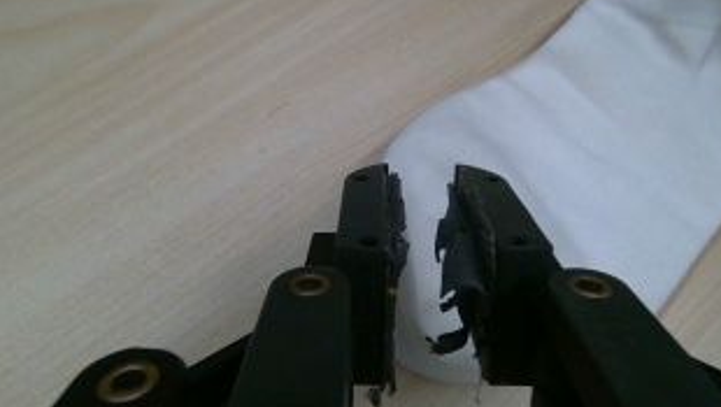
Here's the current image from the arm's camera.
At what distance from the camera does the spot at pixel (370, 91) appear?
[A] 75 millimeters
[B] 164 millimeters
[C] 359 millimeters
B
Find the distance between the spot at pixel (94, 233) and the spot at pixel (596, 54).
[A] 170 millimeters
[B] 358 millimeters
A
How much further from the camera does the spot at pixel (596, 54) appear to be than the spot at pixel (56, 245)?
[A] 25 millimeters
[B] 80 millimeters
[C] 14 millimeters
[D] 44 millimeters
D
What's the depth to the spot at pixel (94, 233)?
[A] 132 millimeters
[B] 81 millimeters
A
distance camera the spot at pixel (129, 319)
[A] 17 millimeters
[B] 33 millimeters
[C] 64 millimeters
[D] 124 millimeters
D
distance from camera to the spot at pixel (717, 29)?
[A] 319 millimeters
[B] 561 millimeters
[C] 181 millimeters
C
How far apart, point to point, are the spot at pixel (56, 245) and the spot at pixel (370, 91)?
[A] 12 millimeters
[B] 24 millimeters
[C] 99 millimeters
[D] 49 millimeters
C
